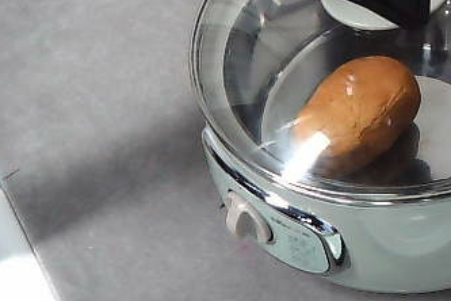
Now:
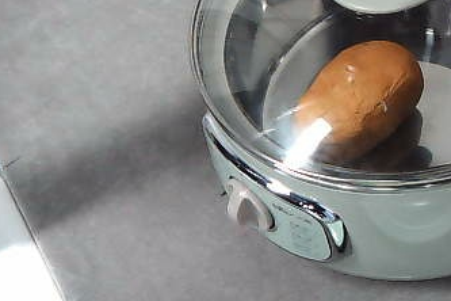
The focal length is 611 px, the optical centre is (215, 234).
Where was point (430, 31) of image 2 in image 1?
[427, 46]
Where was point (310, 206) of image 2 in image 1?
[308, 220]
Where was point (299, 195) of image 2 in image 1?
[298, 209]
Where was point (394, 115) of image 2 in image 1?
[392, 129]
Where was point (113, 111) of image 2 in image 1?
[112, 123]
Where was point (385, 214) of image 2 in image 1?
[383, 228]
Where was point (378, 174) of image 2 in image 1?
[376, 187]
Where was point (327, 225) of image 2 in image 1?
[325, 238]
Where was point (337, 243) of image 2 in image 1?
[335, 256]
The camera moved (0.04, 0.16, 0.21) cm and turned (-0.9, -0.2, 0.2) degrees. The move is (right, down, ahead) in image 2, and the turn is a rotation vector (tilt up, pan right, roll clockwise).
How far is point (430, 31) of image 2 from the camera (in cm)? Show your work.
In image 1: (427, 46)
Lens distortion: small
Without the rotation = (427, 46) rotated by (0.9, 0.2, -0.2) degrees = (430, 34)
Parallax in y = 34 - 31 = 3 px, too small to triangulate
Estimated depth ≈ 43.9 cm
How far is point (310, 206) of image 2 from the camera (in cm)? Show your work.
In image 1: (308, 220)
Lens distortion: small
Without the rotation = (308, 220) rotated by (0.9, 0.2, -0.2) degrees = (310, 210)
Parallax in y = 210 - 206 = 4 px, too small to triangulate
Estimated depth ≈ 33.6 cm
